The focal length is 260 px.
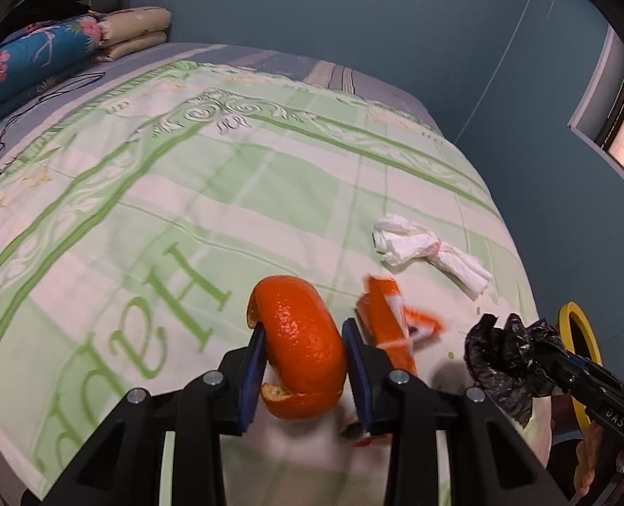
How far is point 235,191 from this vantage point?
0.912 ft

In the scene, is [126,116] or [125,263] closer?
[125,263]

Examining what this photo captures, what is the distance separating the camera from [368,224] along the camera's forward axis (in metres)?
0.299

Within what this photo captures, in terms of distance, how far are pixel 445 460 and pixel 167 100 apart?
65.8 centimetres

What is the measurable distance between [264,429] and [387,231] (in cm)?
22.9

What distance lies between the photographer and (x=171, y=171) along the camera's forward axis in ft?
0.897

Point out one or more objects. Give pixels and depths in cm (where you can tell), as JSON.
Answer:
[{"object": "curled orange peel", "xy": [300, 349], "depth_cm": 9.8}, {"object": "knotted white tissue", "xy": [427, 247], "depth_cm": 26.7}, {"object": "yellow-rimmed bin", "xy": [575, 323]}]

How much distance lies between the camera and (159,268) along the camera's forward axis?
19.2 centimetres

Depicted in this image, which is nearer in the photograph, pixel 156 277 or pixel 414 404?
pixel 414 404

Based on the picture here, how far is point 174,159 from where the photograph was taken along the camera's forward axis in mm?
288

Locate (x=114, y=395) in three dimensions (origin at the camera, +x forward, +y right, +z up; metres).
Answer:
(0.118, -0.134, -0.095)

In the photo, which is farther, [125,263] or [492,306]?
[492,306]

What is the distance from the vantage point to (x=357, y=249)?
0.268m

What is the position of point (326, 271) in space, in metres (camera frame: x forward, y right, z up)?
(0.240, 0.013, -0.017)

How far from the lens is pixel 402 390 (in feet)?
0.228

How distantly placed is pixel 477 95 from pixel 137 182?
1.769 m

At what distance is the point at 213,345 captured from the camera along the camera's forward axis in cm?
16.3

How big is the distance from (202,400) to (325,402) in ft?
0.179
